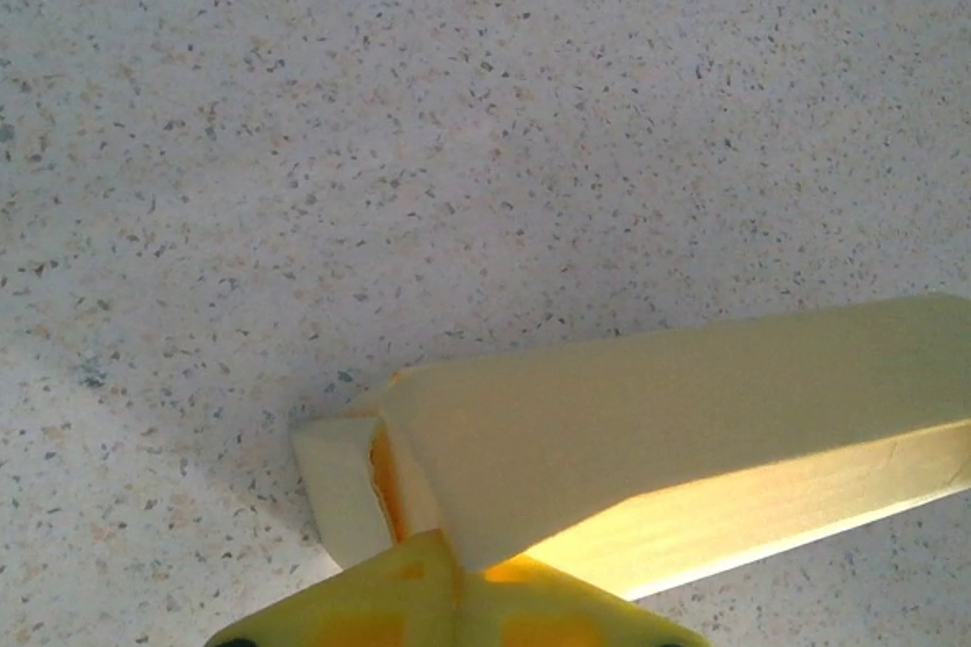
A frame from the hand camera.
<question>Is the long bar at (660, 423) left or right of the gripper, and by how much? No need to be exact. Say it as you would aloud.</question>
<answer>right three centimetres</answer>
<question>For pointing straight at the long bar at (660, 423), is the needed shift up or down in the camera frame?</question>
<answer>up</answer>
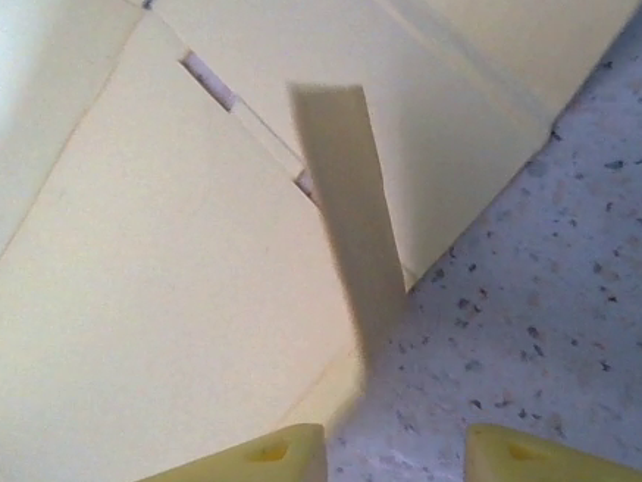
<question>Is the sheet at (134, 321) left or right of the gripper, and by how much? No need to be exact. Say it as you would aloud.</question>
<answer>left seven centimetres</answer>
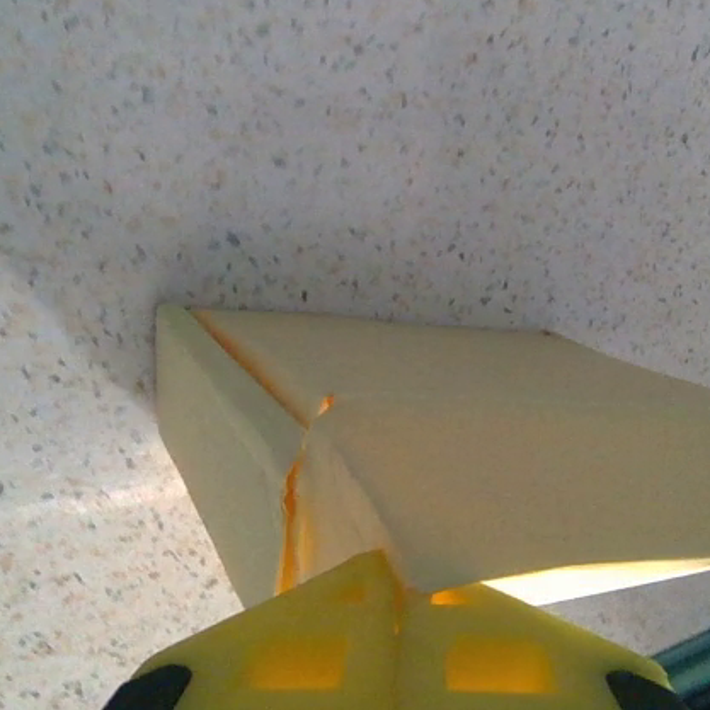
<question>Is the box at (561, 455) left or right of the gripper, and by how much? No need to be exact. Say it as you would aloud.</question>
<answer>right three centimetres</answer>
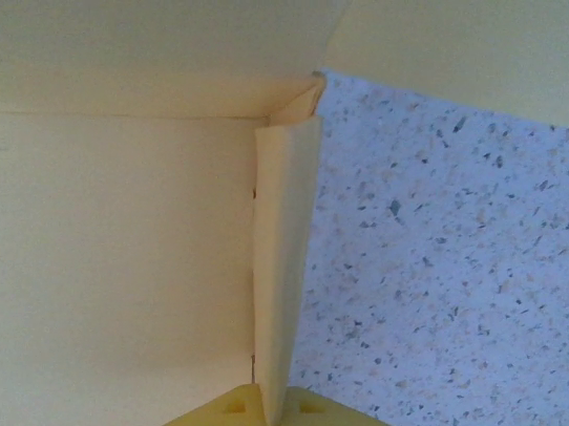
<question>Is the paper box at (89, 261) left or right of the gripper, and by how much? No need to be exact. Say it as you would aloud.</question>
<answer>left four centimetres</answer>
